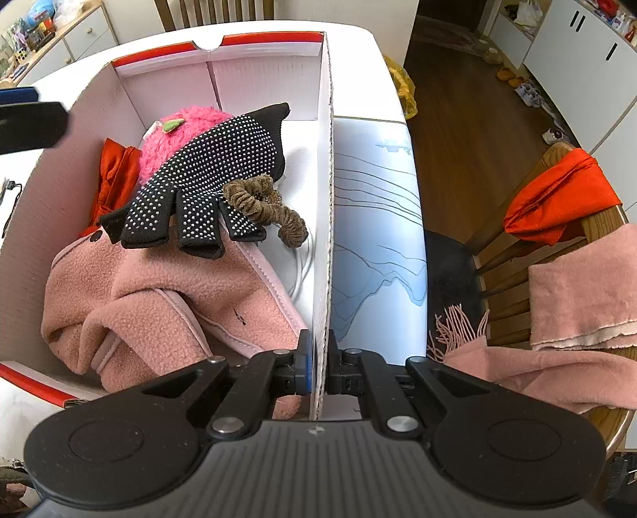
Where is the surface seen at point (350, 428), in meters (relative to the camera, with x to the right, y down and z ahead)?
(0.006, 0.035, 0.059)

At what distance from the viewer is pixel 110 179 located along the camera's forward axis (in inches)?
7.81

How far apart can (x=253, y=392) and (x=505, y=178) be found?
5.438ft

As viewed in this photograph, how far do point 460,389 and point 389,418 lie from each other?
2.9cm

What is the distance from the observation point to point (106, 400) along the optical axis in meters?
0.056

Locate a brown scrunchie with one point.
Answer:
[271, 207]

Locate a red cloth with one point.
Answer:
(557,199)

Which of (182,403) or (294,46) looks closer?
(182,403)

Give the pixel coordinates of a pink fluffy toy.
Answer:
(187,128)

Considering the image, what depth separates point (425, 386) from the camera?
7.6cm

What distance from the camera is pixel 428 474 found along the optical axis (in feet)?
0.144

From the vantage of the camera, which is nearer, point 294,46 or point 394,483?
point 394,483

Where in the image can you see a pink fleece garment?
[167,291]

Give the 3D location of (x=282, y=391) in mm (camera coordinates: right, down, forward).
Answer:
(-13, 37, 88)

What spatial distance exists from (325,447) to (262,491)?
1.7 centimetres

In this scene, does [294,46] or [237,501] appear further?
[294,46]

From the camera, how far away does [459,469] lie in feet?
0.141

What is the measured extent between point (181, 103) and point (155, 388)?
11.51 inches

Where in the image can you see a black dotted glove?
(211, 175)

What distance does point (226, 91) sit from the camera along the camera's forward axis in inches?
9.52

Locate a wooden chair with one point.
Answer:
[602, 224]

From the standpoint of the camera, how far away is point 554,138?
1477 mm

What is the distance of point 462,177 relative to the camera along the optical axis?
1.268 metres
